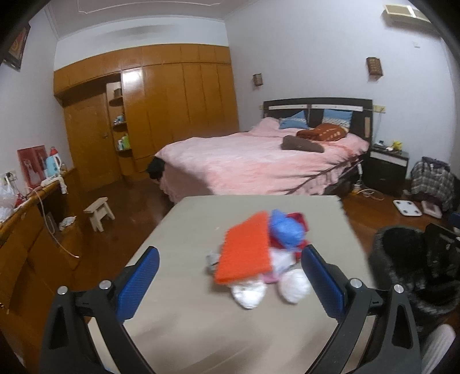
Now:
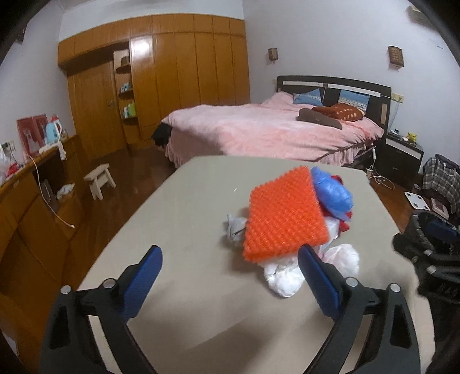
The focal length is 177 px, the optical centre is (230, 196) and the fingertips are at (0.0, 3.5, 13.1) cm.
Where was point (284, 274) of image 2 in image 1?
[246, 292]
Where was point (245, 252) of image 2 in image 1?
[216, 278]
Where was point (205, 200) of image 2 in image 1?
[192, 238]
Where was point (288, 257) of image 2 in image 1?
[246, 281]
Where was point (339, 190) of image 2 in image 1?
[290, 228]
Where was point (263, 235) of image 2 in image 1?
[229, 265]
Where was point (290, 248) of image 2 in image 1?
[246, 274]
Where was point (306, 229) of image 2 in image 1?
[258, 261]
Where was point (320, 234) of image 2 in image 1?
[266, 265]
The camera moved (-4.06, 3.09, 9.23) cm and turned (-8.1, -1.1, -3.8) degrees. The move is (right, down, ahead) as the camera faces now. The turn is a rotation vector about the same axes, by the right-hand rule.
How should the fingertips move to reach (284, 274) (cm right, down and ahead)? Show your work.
Match in image 1: (246, 292)
Lens distortion: too large to triangulate
Estimated depth ~ 18.5 cm
Right of the camera ~ 6.3 cm
Down from the camera ~ 9.1 cm
Offset = (right, down, depth) - fingertips = (6.3, 9.1, 18.5) - (0.0, 3.5, 13.1) = (6.3, 5.6, 5.4) cm
Would closing now pinch that exact spot? no
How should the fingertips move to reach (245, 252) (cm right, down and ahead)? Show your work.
Match in image 1: (216, 278)
Lens distortion: too large to triangulate
Estimated depth ~ 18.0 cm
Right of the camera ~ 1.6 cm
Down from the camera ~ 6.0 cm
Offset = (right, down, depth) - fingertips = (1.6, 6.0, 18.0) - (0.0, 3.5, 13.1) = (1.6, 2.5, 4.9) cm
Would closing now pinch that exact spot? no
